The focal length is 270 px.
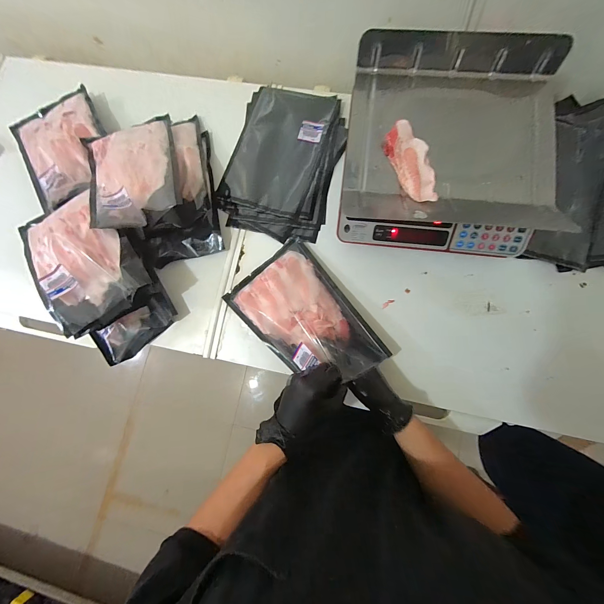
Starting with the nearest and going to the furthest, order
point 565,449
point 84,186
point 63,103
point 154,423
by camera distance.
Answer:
1. point 84,186
2. point 63,103
3. point 565,449
4. point 154,423

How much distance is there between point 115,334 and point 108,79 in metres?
0.641

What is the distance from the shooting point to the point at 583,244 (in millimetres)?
508

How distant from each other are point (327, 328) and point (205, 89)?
0.641m

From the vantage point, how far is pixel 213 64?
683mm

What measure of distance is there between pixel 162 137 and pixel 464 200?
598 millimetres

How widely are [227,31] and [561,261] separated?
2.944ft

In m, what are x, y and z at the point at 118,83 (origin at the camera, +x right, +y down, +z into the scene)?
(-0.454, -0.541, 0.665)

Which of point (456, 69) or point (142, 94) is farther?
point (142, 94)

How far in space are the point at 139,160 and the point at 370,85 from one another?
461 millimetres

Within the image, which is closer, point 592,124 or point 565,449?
point 592,124

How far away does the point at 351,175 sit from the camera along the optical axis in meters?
0.474

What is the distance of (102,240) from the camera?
0.493 m

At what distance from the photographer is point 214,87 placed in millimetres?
644

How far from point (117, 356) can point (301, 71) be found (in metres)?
0.776

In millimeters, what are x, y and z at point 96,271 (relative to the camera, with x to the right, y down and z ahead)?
(-379, -57, 495)

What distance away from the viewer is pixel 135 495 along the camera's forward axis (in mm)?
1549

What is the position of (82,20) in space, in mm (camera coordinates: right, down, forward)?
(-565, -723, 690)

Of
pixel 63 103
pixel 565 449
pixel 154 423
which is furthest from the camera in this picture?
pixel 154 423

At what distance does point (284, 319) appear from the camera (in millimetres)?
512

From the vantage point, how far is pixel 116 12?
0.647 meters

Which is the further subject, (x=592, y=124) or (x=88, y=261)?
(x=592, y=124)

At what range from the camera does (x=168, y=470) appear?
5.464 feet
